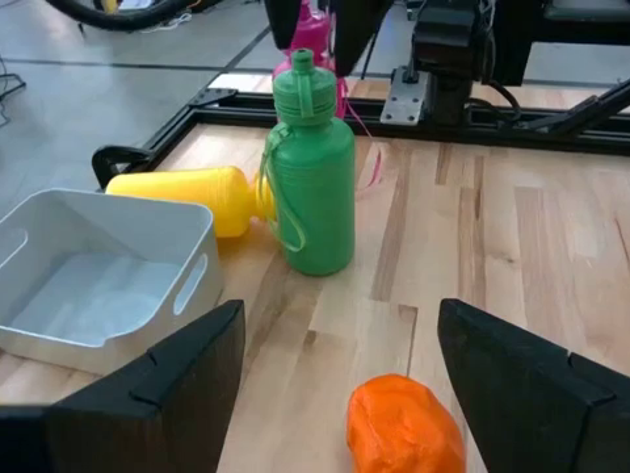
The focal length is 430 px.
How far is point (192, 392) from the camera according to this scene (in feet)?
0.22

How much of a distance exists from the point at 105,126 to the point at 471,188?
266.1 centimetres

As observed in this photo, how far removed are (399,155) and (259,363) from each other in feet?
1.07

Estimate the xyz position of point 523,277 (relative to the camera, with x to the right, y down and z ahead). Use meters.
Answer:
(0.188, 0.037, 0.386)

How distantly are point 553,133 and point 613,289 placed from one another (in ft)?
0.75

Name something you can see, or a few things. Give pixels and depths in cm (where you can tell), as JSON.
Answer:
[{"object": "yellow bottle", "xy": [190, 197]}, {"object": "orange fruit", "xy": [408, 423], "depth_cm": 23.7}]

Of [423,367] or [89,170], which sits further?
[89,170]

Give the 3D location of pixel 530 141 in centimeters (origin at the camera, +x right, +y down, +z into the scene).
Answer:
(26.9, -11.8, 53.3)

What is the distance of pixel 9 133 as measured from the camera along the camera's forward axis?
103.72 inches

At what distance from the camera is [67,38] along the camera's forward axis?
12.694ft

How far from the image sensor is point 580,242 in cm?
41.3

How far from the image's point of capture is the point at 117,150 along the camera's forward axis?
0.53 m

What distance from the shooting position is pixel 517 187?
48.3cm

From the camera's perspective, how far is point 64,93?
118.21 inches

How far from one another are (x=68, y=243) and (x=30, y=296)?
0.06 m

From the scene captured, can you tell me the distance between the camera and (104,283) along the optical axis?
41.0 cm

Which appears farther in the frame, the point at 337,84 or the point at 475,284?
the point at 337,84

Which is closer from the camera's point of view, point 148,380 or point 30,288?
point 148,380
